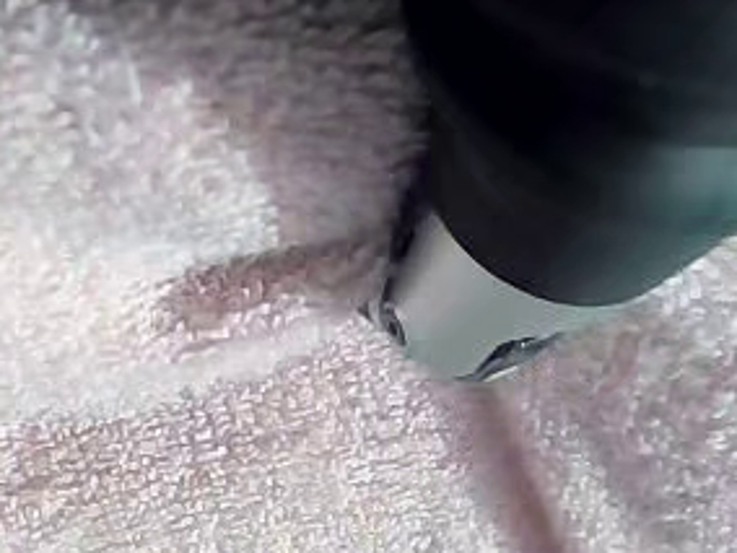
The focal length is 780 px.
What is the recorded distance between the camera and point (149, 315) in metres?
0.099

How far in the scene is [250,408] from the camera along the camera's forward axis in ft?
0.387

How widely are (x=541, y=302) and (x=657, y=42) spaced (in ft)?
0.095

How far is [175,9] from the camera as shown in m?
0.088

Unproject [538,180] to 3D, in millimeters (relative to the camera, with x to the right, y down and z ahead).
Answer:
(16, -9, 72)

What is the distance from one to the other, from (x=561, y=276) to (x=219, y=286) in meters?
0.041

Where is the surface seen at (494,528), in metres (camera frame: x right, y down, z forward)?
(0.020, 0.039, 0.128)

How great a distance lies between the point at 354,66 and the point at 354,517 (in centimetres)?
7.2

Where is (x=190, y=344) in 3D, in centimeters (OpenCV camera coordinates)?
(-2.4, 0.9, 10.4)

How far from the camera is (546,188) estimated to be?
7.2 centimetres

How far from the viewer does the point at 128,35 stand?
89mm

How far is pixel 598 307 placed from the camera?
0.079 m

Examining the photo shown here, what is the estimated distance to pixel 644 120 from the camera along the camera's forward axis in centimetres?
6.6

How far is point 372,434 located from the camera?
12.0 cm

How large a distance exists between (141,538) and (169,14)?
82 mm

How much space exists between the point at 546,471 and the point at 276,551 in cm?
4.4

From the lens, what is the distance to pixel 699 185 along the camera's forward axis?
70mm
